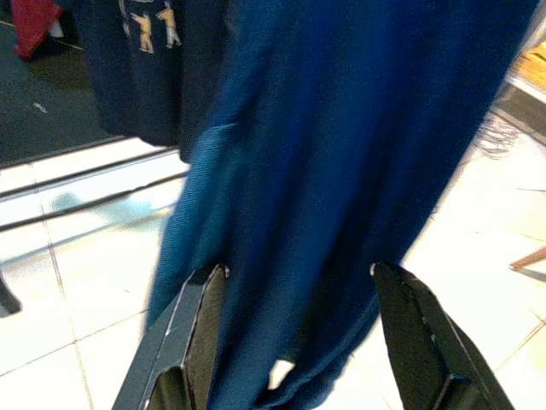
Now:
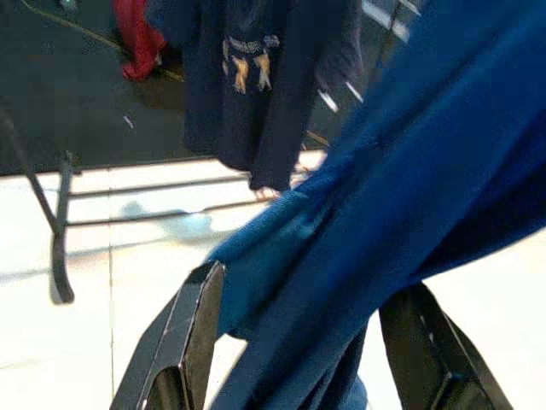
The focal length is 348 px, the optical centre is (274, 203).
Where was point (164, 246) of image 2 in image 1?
[106, 234]
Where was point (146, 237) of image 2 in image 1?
[86, 227]
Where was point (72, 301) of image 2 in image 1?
[19, 309]
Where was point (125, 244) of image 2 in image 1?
[65, 239]
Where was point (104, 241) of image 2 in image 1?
[41, 240]
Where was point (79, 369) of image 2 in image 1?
[45, 374]
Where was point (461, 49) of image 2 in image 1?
on the gripper
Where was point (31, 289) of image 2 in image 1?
out of view
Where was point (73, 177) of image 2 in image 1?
out of view
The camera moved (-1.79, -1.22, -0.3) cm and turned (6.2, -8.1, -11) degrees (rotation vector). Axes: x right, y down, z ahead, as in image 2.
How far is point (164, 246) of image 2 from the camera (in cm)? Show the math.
Same point in image 1: (106, 234)
Lens distortion: small
Corrected for the turn = (106, 234) rotated by (-6.2, 8.1, 11) degrees = (155, 243)
Disparity in x = 155 − 164 = -9 px, too small to triangulate
Estimated depth ≈ 95.3 cm
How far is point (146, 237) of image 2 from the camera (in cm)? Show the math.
Same point in image 1: (86, 227)
Lens distortion: small
Corrected for the turn = (86, 227) rotated by (-6.2, 8.1, 11) degrees = (140, 232)
Disparity in x = 140 − 146 = -6 px, too small to triangulate
Estimated depth ≈ 96.6 cm
